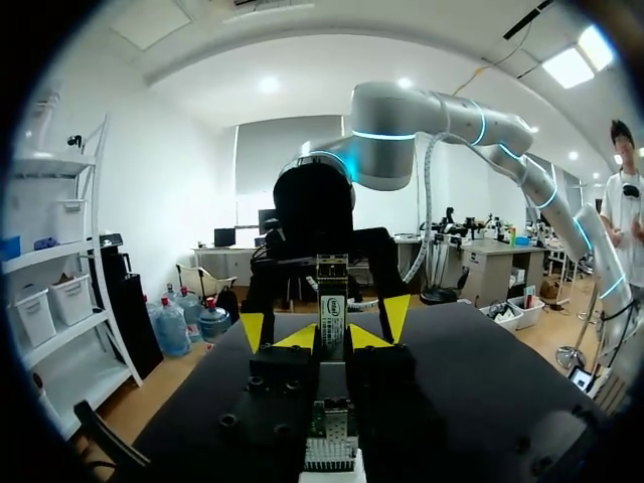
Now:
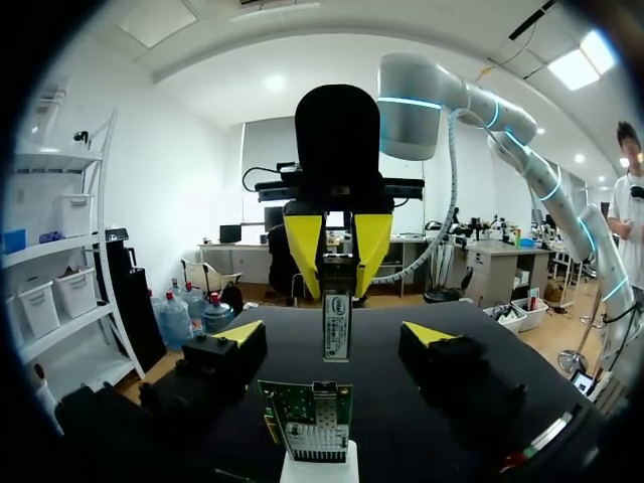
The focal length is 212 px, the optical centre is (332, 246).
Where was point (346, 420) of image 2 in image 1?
[354, 432]
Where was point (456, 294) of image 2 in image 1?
[452, 294]
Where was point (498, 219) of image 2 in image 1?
[493, 218]
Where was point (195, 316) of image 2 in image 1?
[191, 321]
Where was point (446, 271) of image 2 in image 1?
[441, 270]
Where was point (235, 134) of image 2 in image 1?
[229, 136]
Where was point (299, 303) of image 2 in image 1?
[295, 307]
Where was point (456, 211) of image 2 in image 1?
[450, 211]
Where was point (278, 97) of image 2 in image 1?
[272, 98]
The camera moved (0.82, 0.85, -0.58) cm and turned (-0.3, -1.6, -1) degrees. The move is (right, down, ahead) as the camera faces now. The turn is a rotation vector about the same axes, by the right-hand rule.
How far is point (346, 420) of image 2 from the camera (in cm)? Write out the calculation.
Same point in image 1: (354, 432)
Lens distortion: too large to triangulate
Depth ≈ 12.0 cm
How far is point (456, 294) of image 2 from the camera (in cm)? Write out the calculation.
Same point in image 1: (452, 294)
Lens distortion: too large to triangulate
Depth ≈ 148.5 cm
